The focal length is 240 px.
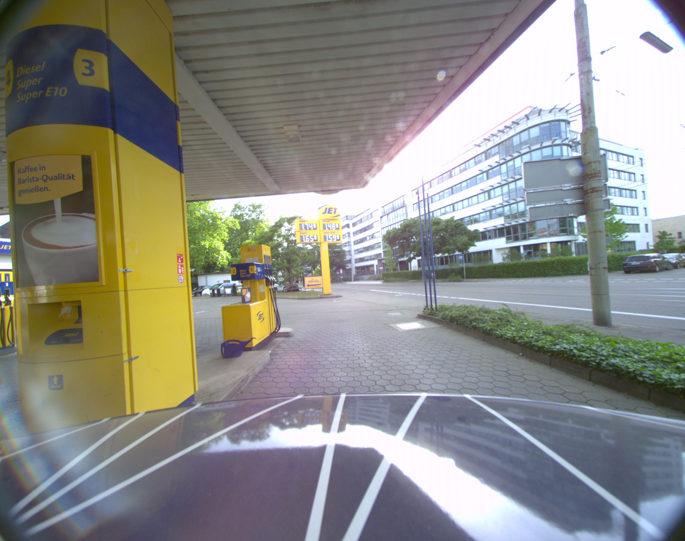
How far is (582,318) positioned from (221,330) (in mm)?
10683

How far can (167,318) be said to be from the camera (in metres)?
2.46

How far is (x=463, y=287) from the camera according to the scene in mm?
21503

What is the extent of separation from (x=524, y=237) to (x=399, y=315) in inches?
1393

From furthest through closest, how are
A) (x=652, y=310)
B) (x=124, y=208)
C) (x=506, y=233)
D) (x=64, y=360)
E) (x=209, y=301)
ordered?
(x=506, y=233)
(x=209, y=301)
(x=652, y=310)
(x=124, y=208)
(x=64, y=360)

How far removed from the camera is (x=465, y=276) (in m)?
29.4

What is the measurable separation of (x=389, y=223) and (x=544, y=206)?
57285 mm

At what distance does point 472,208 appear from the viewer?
132 feet

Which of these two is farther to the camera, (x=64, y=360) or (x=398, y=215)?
(x=398, y=215)

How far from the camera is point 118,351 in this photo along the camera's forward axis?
6.32 feet

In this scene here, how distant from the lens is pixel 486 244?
38.3 meters

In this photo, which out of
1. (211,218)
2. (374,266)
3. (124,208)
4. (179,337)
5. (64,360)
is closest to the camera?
(64,360)

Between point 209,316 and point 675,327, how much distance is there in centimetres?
1757

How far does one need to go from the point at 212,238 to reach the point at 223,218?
4.02 m

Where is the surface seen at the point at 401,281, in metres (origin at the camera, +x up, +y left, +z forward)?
(-1.30, -9.36, 39.26)

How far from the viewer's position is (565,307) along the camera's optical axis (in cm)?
969

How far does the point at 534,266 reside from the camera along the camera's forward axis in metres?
25.1

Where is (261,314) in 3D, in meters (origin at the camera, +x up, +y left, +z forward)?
(-0.91, 1.81, 5.28)

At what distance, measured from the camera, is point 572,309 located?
9162 millimetres

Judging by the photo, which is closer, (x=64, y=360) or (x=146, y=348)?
(x=64, y=360)

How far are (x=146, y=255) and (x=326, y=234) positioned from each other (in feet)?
62.2

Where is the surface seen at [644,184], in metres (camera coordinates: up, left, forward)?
(16.81, -56.97, 45.54)

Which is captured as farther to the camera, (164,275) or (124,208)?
(164,275)
